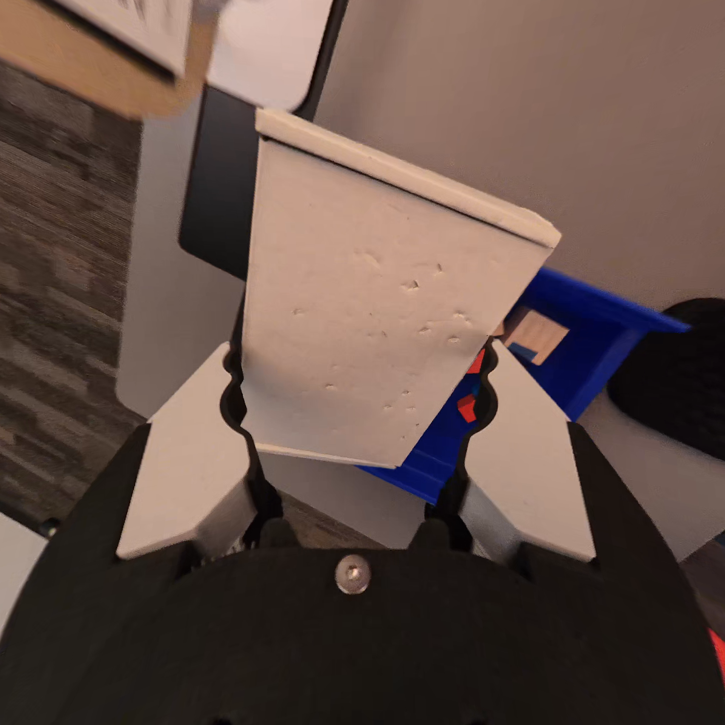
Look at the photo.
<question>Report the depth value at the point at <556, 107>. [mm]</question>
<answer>249</answer>
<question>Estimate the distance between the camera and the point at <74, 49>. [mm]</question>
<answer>143</answer>
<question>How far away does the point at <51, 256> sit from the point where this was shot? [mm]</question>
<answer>1306</answer>
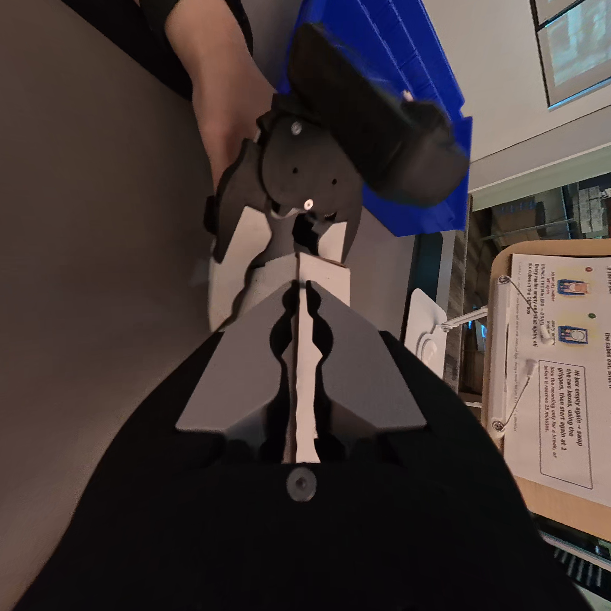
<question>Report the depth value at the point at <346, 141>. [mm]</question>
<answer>104</answer>
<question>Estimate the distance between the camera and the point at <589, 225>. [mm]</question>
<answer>2535</answer>
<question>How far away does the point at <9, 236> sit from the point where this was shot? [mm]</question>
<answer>151</answer>
